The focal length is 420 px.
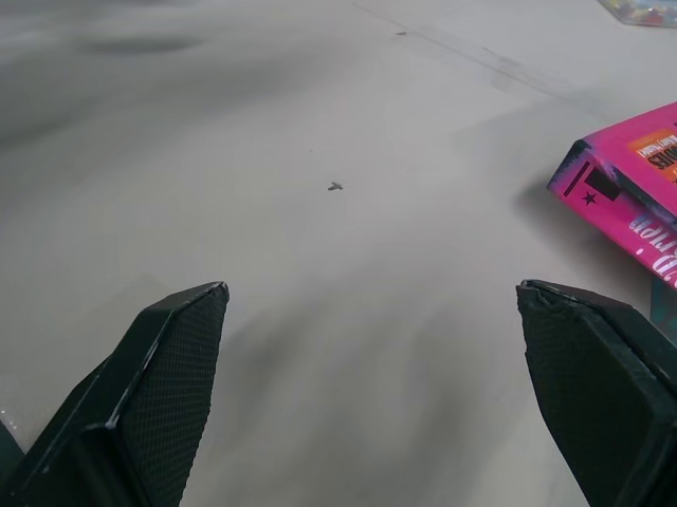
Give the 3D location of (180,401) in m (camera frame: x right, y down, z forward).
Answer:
(-0.027, 0.026, 0.073)

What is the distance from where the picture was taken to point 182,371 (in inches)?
2.92

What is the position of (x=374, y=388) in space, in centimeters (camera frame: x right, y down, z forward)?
(1.4, 4.5, 13.7)

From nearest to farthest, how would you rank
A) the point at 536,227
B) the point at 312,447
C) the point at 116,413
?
the point at 116,413, the point at 312,447, the point at 536,227

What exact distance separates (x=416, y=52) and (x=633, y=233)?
8.50 inches

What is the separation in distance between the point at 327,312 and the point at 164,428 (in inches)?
3.59

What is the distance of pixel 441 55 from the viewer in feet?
1.048

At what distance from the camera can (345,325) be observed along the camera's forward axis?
0.151 metres

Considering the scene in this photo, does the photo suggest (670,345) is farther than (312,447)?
No

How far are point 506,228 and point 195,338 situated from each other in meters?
0.160

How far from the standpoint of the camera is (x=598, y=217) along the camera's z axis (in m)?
0.181

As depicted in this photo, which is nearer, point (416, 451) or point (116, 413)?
point (116, 413)

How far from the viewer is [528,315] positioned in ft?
0.311

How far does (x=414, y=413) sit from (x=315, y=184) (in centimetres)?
11.3

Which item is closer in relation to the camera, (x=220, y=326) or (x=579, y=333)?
(x=579, y=333)

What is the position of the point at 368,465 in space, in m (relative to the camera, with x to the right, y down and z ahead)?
(0.010, 0.062, 0.121)

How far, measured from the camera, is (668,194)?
0.548 feet

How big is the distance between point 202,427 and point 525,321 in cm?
7.4

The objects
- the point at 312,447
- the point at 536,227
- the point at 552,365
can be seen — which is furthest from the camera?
the point at 536,227

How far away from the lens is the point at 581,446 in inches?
2.82

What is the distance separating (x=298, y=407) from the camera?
0.128m

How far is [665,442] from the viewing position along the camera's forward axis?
55 millimetres

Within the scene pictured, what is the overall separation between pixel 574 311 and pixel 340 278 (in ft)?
0.325
